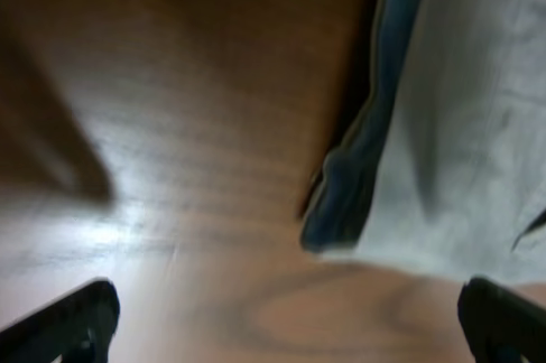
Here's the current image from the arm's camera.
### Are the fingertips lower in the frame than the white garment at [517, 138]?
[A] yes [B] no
A

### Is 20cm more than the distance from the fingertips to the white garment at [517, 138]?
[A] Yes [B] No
A

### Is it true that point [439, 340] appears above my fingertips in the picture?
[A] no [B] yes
A

